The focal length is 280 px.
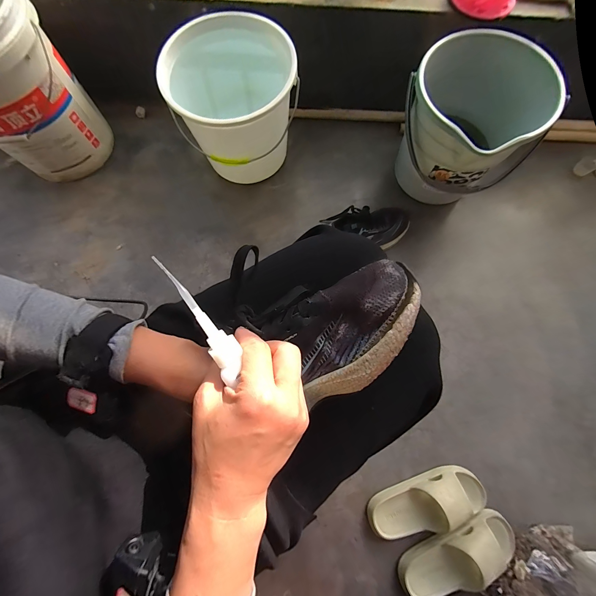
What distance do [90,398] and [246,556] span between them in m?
0.185

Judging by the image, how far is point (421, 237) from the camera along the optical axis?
795mm

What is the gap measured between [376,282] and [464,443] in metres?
0.638

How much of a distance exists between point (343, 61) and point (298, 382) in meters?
0.899

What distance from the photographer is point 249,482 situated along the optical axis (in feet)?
0.619

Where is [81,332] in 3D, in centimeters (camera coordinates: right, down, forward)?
(-17.9, 2.8, 23.5)

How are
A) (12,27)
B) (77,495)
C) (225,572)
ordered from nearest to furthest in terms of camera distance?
(225,572) → (77,495) → (12,27)

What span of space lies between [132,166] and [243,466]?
0.948 m

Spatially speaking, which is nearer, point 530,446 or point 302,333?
point 302,333

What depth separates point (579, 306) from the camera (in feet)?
2.391

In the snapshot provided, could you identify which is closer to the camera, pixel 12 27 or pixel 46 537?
pixel 46 537

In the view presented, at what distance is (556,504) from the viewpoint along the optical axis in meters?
0.629

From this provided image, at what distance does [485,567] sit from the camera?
1.841 ft

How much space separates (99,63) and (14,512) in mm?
1032

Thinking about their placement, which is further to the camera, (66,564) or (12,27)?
(12,27)

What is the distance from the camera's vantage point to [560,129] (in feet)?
2.700

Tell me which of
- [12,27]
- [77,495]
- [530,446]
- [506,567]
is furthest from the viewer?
[530,446]

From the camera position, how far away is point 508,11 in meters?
0.640

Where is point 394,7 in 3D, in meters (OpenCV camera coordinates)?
(0.226, -0.683, 0.668)

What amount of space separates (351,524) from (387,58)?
3.763 feet

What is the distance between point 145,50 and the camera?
743 millimetres

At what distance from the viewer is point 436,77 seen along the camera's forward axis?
2.265 feet

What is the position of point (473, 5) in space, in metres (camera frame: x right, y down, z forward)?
(0.398, -0.665, 0.647)
